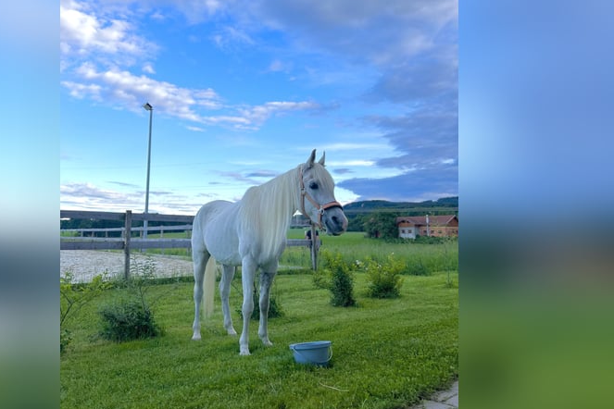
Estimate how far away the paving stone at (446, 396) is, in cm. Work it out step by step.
Endpoints: (435, 397), (457, 396)
True size ≈ 16.1 cm
Size in pixels = √((457 - 435)² + (397 - 396)²) = 22 px
Focal length ≈ 380 px
Distance = focal length × true size / size in pixels = 380 × 16.1 / 22 = 278.1 cm
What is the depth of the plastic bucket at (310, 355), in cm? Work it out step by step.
Endpoints: (291, 354), (332, 352)
True size ≈ 35.6 cm
Size in pixels = √((332 - 291)² + (354 - 352)²) = 41 px
Distance = focal length × true size / size in pixels = 380 × 35.6 / 41 = 330.0 cm
